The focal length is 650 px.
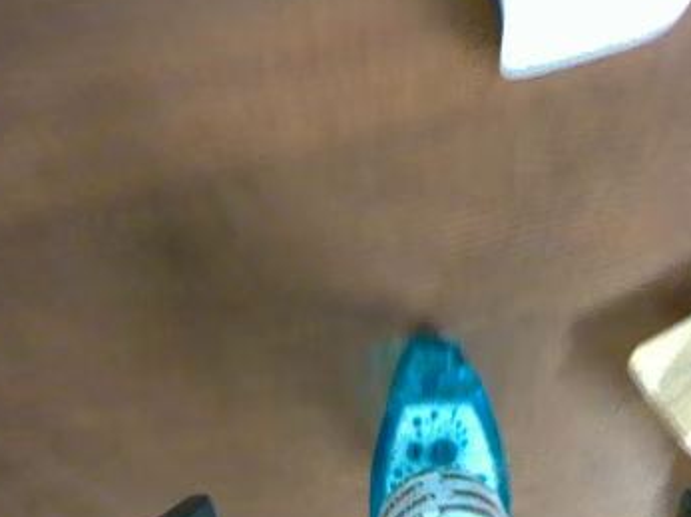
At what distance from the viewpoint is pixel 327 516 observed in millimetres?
308

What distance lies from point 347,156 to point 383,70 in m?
0.044

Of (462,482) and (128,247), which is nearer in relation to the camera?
(462,482)

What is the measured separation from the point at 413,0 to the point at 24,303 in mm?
233

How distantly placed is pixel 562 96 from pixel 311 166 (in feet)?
0.412

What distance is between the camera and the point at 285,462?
0.312m

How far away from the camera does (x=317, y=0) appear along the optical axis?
0.321 m

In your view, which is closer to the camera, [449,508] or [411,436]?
[449,508]

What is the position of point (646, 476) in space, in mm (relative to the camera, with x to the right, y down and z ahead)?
(146, 107, 291)

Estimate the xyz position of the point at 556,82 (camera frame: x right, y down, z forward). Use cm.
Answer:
(10.2, -8.6, 30.7)

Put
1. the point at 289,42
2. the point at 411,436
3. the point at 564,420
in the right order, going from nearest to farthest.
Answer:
the point at 411,436, the point at 564,420, the point at 289,42

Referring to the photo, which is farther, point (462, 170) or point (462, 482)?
point (462, 170)

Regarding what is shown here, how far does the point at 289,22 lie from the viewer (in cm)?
32.2

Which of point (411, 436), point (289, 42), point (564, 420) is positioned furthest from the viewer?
point (289, 42)

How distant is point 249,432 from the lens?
0.315m

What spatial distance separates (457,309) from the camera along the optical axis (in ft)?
1.006

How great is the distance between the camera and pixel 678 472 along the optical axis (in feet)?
0.951

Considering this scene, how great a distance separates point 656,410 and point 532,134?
0.148 m

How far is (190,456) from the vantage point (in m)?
0.317

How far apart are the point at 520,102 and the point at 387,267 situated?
4.04 inches

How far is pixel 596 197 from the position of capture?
0.301 metres

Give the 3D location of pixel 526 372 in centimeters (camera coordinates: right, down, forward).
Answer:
(8.7, 5.5, 30.1)

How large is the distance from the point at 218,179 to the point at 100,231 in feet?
0.197
